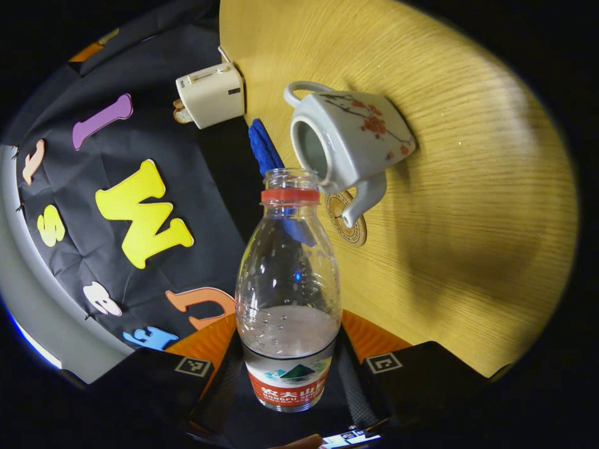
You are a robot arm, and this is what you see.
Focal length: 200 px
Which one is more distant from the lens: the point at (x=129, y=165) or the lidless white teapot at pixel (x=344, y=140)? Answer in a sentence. Of the point at (x=129, y=165) and the lidless white teapot at pixel (x=344, y=140), the camera is farther from the point at (x=129, y=165).
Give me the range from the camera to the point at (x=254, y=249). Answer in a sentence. In this image, the depth of the point at (x=254, y=249) is roughly 88 mm.
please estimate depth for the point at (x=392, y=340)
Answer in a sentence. The distance between the lens and the point at (x=392, y=340) is 78 mm.
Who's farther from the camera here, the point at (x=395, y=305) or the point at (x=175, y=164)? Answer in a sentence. Comparing how far the point at (x=395, y=305) and the point at (x=175, y=164) are from the camera, the farther is the point at (x=175, y=164).
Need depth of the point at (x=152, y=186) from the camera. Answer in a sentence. The photo places the point at (x=152, y=186) at a depth of 495 mm.
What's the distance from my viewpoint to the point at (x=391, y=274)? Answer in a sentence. The z-distance from the camera to the point at (x=391, y=274) is 208 mm.
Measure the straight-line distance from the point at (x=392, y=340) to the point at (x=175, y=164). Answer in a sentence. As the crow flies, the point at (x=392, y=340) to the point at (x=175, y=164) is 666 mm.
